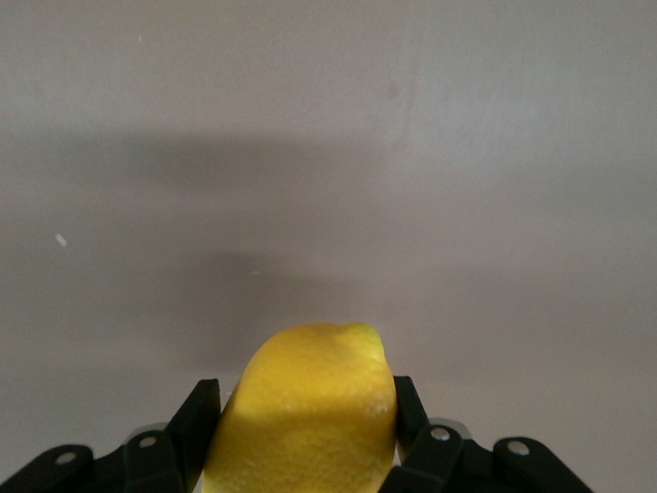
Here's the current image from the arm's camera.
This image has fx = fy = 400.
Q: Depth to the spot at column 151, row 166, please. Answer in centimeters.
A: about 25 cm
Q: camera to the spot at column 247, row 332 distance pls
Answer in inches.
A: about 11 in
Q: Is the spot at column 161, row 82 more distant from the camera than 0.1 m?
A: yes
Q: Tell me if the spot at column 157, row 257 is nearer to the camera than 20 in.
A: yes
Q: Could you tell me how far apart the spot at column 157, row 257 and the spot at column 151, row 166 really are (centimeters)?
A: about 6 cm
